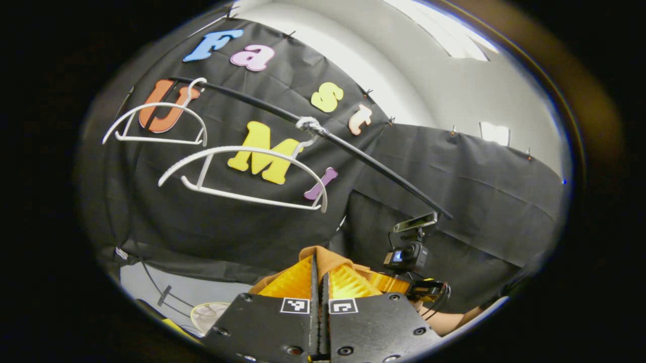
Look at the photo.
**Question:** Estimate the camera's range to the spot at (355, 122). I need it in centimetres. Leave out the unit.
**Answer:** 98.7

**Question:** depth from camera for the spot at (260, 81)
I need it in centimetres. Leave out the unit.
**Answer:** 58.5

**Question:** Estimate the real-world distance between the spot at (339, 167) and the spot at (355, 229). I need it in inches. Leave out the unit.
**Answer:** 19.5

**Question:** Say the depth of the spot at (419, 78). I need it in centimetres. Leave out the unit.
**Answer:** 116.4

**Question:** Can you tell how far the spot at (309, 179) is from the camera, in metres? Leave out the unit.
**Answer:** 0.967

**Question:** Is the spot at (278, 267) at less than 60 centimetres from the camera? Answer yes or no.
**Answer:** No

